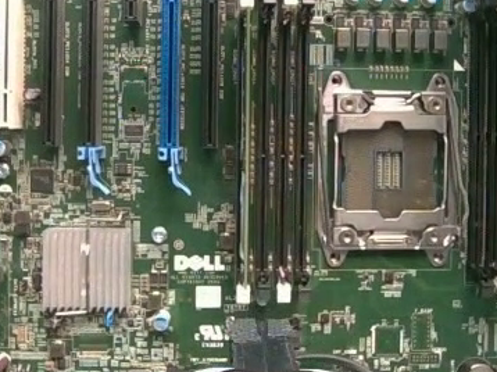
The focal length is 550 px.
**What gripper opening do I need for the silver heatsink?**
Somewhere near 45 mm.

